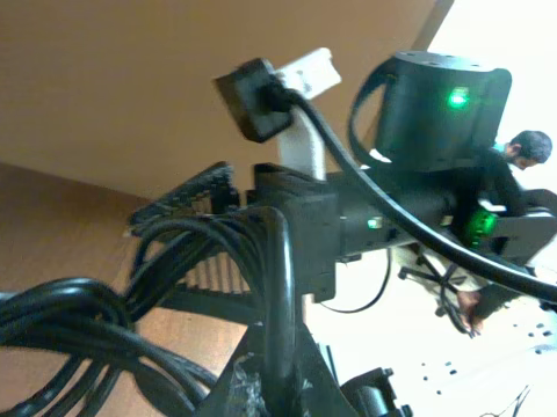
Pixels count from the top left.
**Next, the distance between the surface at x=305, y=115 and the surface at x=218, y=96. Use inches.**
24.0 in

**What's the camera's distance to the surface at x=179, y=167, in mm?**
845 mm

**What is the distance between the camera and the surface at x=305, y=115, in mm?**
202 mm

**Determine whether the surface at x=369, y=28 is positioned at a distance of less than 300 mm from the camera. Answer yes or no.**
no

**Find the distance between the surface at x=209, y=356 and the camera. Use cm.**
58.0 cm

